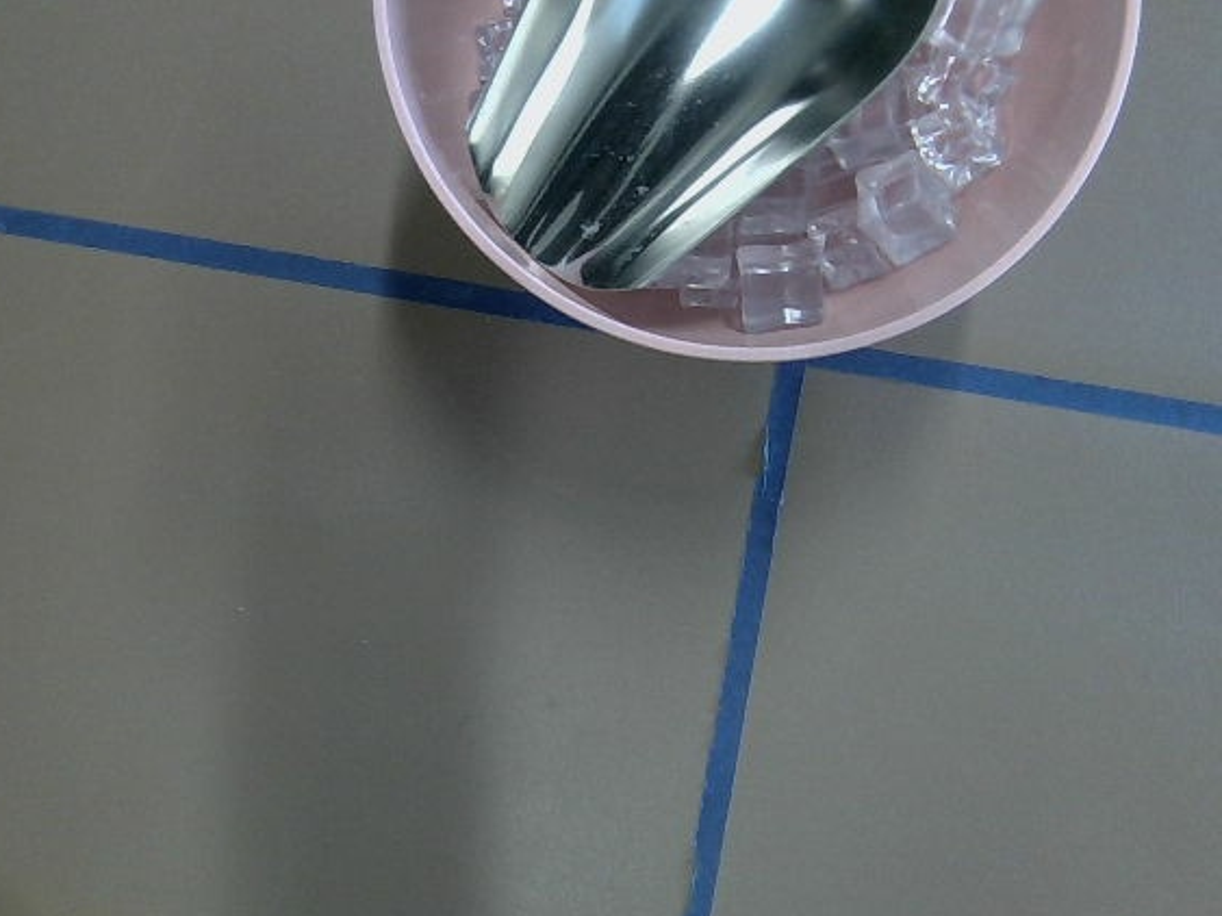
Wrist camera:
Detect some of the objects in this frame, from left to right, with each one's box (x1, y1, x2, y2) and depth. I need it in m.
1. clear plastic cube: [651, 224, 734, 289]; 0.314 m
2. clear plastic cube: [677, 280, 740, 313]; 0.316 m
3. clear plastic cube: [734, 167, 812, 243]; 0.312 m
4. clear plastic cube: [736, 239, 825, 334]; 0.313 m
5. clear plastic cube: [797, 145, 855, 213]; 0.311 m
6. clear plastic cube: [807, 202, 892, 291]; 0.314 m
7. clear plastic cube: [825, 80, 912, 171]; 0.309 m
8. clear plastic cube: [855, 152, 957, 265]; 0.308 m

